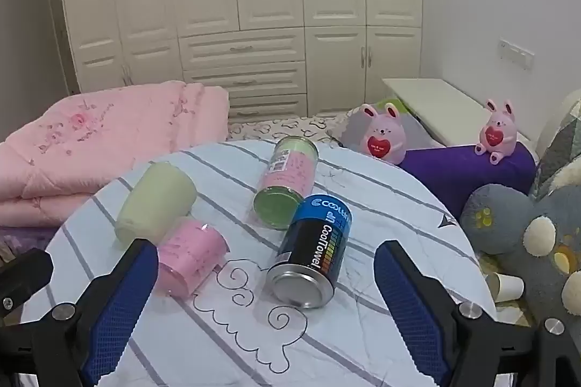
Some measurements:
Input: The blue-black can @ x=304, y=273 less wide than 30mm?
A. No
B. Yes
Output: A. No
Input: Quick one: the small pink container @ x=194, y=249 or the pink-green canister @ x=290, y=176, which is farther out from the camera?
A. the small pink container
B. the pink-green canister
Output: B. the pink-green canister
